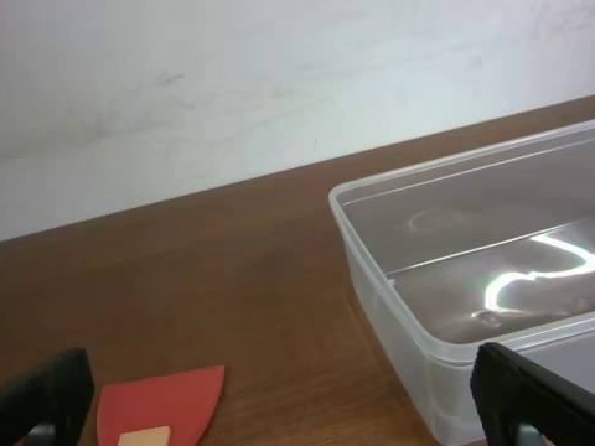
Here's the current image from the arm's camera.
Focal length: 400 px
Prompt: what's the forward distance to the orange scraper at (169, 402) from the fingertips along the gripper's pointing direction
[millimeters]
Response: 133

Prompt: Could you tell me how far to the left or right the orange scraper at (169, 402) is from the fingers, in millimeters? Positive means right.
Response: -84

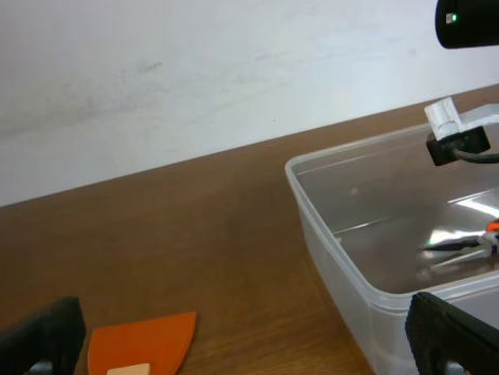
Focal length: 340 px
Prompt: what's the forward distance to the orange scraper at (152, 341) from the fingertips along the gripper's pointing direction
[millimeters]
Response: 133

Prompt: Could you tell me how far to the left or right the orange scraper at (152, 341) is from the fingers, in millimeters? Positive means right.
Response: -81

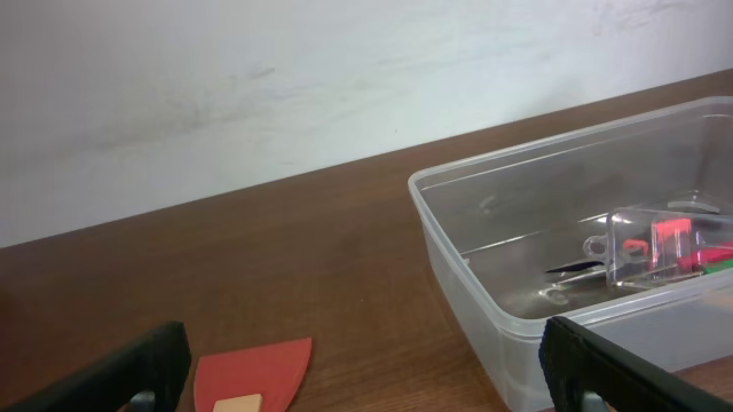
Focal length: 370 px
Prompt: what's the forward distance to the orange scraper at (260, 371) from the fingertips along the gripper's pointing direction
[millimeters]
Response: 133

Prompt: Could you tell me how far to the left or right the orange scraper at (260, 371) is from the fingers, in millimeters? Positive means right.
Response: -84

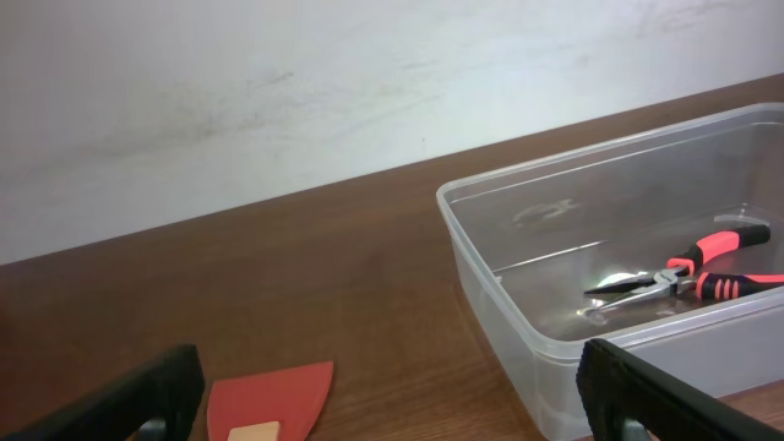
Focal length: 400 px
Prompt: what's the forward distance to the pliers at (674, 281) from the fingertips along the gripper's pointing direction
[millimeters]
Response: 186

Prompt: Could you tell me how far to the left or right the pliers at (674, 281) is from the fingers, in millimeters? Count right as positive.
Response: +219

